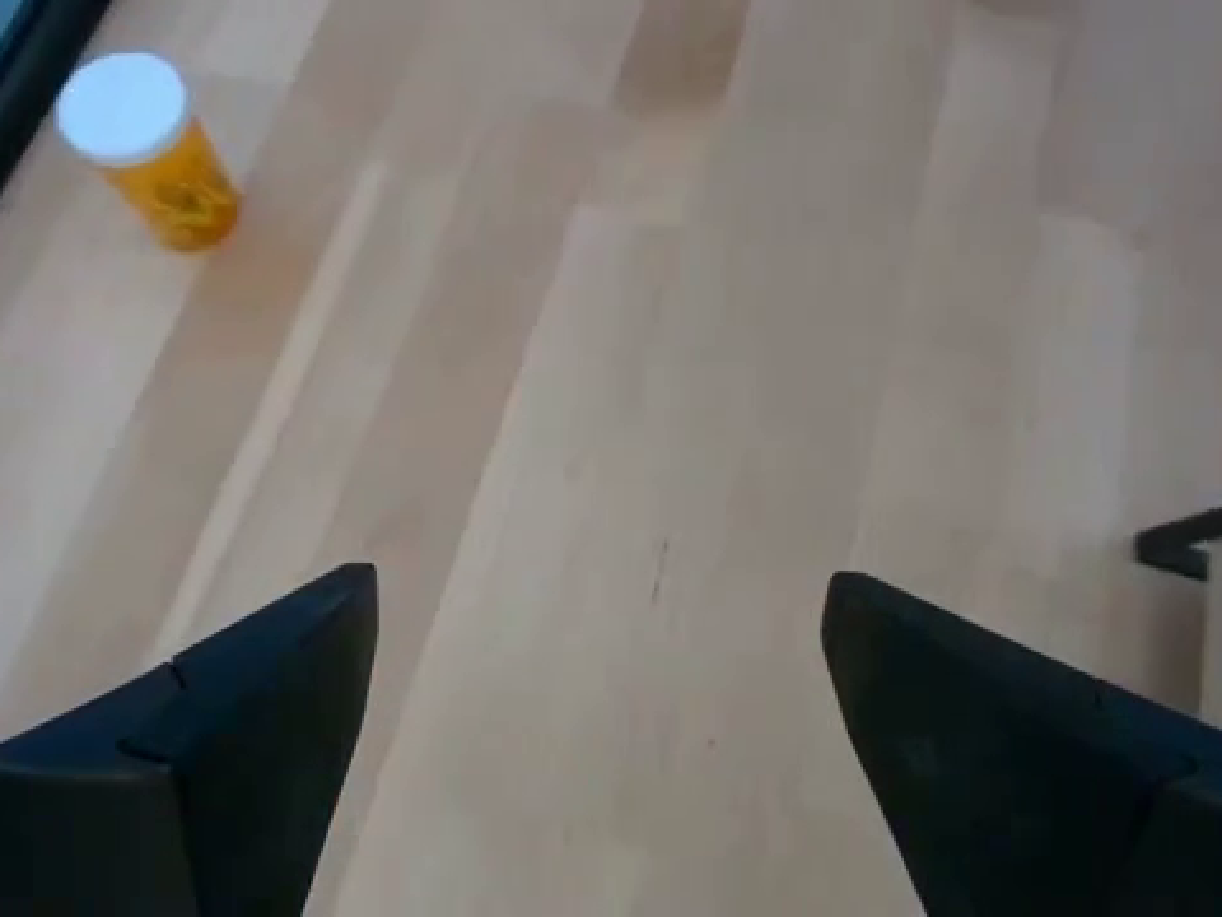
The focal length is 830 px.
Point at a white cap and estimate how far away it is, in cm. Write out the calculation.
Position in the image: (123, 100)
Opposite edges: (57, 110), (187, 110)
Size in the image = 187 - 57 = 130 px
Actual size: about 4.6 cm
Distance from the camera = focal length * actual size / size in the image = 830 * 4.6 / 130 = 29.4 cm
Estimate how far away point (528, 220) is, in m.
0.351
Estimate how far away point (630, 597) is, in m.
0.304
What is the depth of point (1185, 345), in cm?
33.1
